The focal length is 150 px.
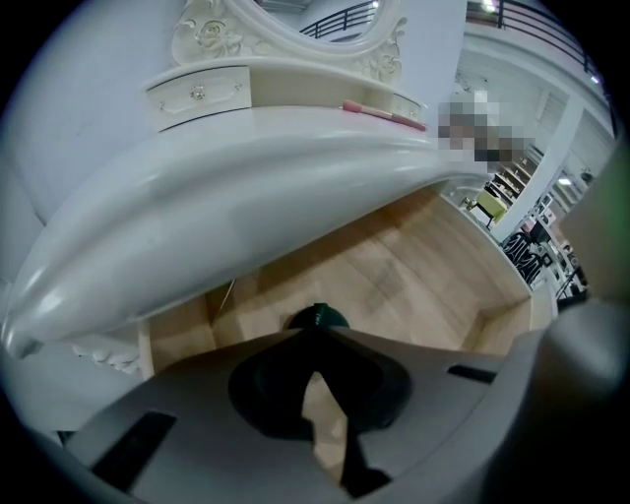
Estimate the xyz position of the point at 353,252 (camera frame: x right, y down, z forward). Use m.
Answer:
(0.051, -0.001, 0.183)

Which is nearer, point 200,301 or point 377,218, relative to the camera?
point 200,301

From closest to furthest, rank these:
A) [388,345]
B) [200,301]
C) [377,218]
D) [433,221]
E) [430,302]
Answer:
[388,345], [200,301], [430,302], [433,221], [377,218]

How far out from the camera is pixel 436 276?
0.17 m

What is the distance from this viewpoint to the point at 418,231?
0.640 ft

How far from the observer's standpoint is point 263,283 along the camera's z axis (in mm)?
147

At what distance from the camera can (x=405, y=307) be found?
142 millimetres

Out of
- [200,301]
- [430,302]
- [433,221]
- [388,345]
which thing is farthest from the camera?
[433,221]

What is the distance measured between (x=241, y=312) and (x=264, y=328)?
0.088 ft

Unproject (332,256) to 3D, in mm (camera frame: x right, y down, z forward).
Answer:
(22, 4, 177)

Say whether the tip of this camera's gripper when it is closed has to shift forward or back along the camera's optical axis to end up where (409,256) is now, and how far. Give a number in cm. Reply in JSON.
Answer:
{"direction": "forward", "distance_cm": 7.8}

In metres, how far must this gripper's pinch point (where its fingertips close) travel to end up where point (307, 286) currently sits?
0.05

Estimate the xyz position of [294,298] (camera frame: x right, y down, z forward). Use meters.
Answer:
(-0.018, 0.045, 0.142)

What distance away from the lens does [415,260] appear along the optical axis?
18.4 cm

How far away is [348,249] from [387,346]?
0.13m

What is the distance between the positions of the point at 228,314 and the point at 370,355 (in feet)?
0.41

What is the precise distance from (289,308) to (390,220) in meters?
0.21

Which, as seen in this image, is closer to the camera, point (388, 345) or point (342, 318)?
point (388, 345)

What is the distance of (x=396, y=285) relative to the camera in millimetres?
159

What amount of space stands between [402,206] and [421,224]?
4.4cm

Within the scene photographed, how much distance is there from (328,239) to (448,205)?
0.17 m

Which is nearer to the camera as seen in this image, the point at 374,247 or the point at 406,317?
the point at 406,317

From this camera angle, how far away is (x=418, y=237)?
0.644ft

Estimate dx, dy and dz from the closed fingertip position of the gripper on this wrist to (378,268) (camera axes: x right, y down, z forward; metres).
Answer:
(0.072, -0.035, 0.063)

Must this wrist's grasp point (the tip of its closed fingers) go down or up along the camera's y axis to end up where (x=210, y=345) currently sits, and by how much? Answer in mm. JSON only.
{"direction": "down", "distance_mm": 28}

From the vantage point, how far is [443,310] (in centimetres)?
13.9

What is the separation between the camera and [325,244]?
0.18 metres
